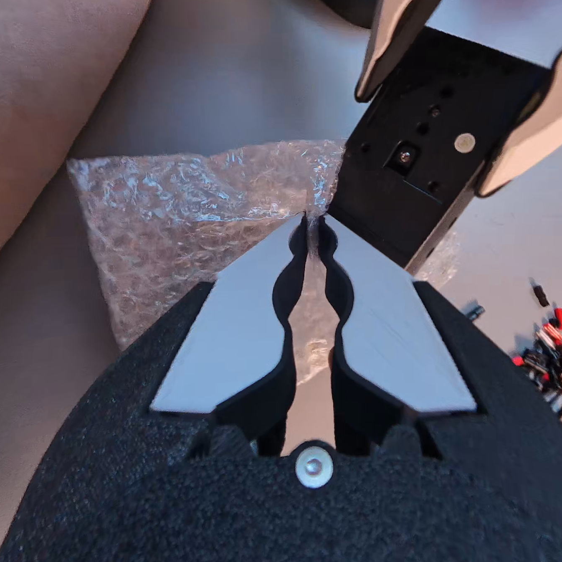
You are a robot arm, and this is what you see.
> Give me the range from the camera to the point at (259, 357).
Depth: 76 mm.
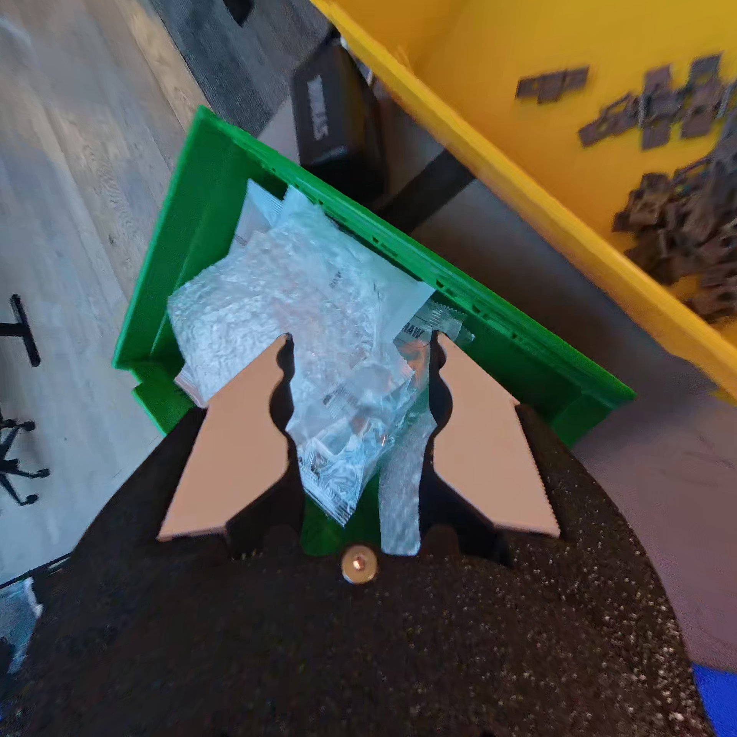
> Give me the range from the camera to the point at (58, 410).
Depth: 2066 mm.
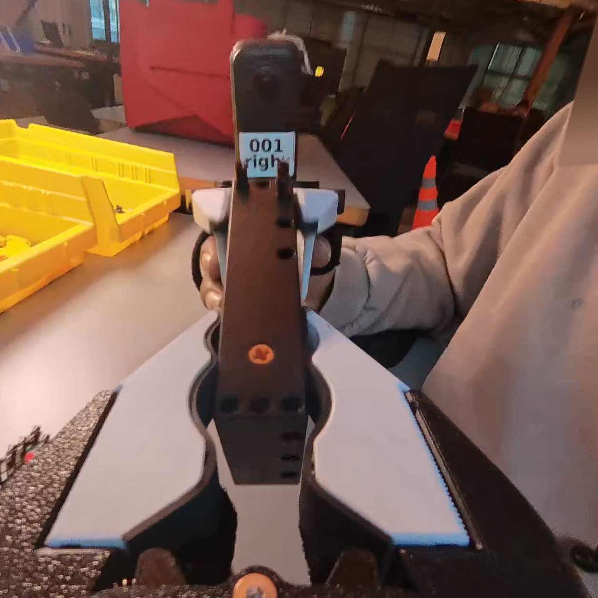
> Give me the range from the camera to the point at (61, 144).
Depth: 637 mm.
